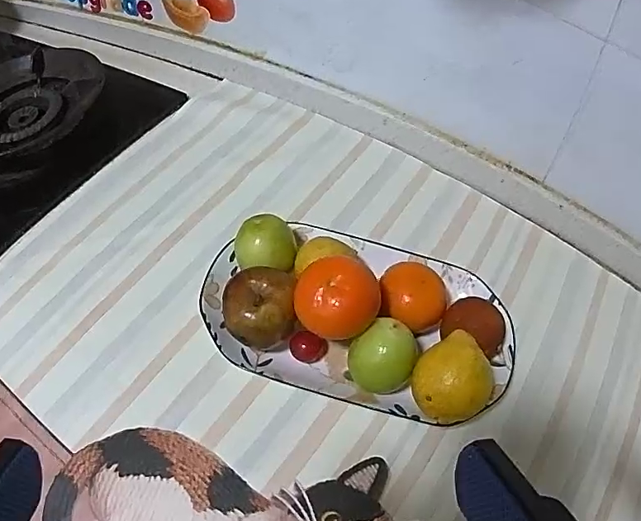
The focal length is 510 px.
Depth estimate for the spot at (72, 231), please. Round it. 48 centimeters.
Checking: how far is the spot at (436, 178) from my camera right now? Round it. 56 centimeters.
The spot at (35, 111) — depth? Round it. 57 centimeters.
